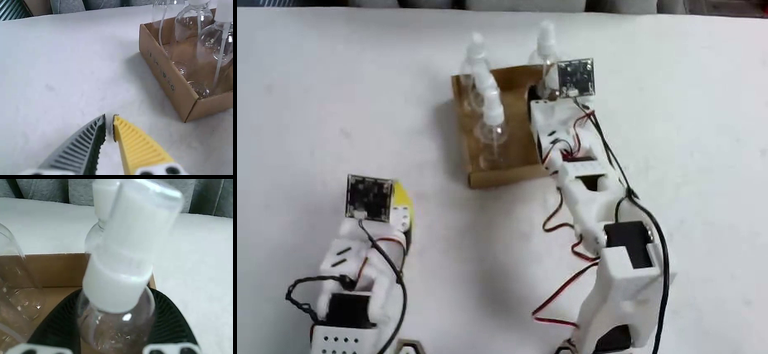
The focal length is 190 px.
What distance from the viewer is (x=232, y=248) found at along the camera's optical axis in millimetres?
239

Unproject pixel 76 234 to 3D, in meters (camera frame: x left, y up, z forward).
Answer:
(0.057, 0.046, 0.269)

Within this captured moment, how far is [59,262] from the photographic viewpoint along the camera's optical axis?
0.168m

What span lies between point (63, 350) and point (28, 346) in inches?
0.58

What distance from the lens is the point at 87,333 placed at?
100 millimetres

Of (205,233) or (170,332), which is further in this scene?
(205,233)

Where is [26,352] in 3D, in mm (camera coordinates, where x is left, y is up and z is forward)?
(35, -33, 72)

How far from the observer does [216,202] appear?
0.272 m

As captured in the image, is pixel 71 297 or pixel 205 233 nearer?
pixel 71 297

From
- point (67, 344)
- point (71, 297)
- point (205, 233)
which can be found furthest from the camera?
point (205, 233)

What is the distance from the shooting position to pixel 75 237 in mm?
264

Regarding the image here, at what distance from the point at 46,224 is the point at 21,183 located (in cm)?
10.0

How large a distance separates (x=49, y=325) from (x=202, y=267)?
188 millimetres

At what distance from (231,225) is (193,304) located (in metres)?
0.156

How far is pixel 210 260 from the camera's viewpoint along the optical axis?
226 millimetres

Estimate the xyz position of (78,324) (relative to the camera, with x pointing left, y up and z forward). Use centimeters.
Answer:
(2.1, -3.1, 10.0)

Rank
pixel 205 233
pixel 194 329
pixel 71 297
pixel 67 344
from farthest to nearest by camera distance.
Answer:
pixel 205 233 > pixel 194 329 > pixel 71 297 > pixel 67 344

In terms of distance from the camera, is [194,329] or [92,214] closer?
[194,329]

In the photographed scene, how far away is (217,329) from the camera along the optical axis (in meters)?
0.169

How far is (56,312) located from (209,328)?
14.1 centimetres

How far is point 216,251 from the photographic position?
236 mm

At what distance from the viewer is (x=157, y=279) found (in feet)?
0.692

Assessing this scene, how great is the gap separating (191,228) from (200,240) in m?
0.026
